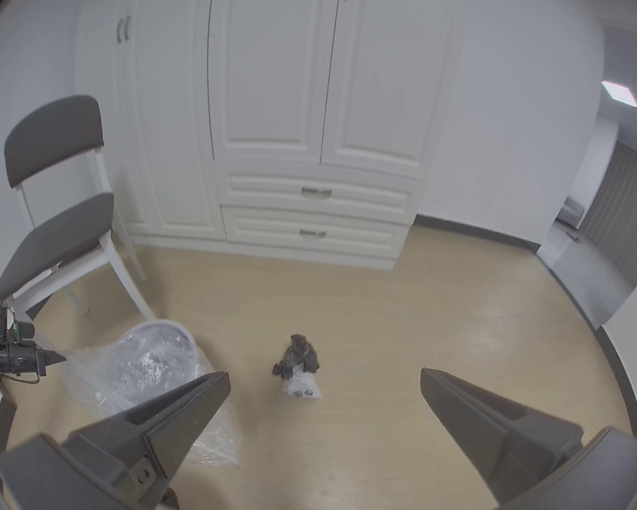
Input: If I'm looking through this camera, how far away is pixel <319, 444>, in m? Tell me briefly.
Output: From the viewpoint of this photo, pixel <319, 444> is 0.399 metres away.
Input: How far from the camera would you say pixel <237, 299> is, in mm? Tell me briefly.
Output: Looking through the camera, pixel <237, 299> is about 760 millimetres away.
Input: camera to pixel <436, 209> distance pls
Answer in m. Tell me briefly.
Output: Pixel <436, 209> appears at a camera distance of 1.319 metres.
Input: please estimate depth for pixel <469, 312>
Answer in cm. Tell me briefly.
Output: The camera is separated from pixel <469, 312> by 79.2 centimetres.
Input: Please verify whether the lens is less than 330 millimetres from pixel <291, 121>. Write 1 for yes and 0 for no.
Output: 0
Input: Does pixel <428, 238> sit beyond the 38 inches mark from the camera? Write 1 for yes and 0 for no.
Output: 1
